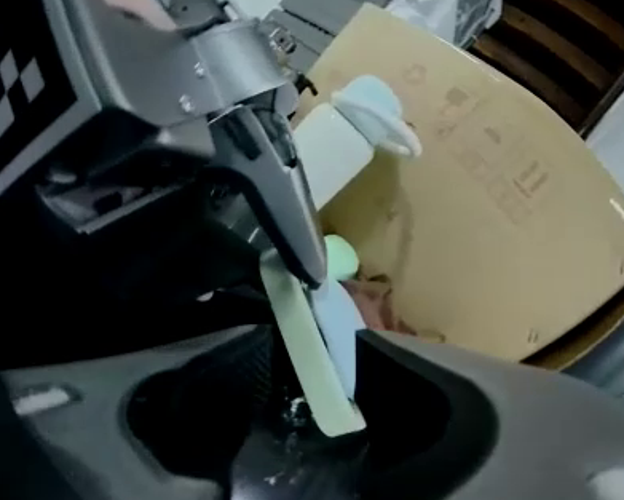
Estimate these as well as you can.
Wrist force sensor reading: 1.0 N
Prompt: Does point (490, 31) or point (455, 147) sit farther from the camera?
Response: point (490, 31)

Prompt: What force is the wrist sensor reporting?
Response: The wrist sensor is reporting a force of 1.0 N.

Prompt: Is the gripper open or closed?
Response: The gripper is partly open, with pale green and pale blue items between its fingers.

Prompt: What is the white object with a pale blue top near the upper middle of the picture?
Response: a bottle with a lid

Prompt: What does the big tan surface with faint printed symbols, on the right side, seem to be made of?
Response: cardboard

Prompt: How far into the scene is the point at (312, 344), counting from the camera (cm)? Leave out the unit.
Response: 14

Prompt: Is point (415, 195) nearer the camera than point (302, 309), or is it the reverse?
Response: point (302, 309)

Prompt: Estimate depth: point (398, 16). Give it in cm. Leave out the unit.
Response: 24

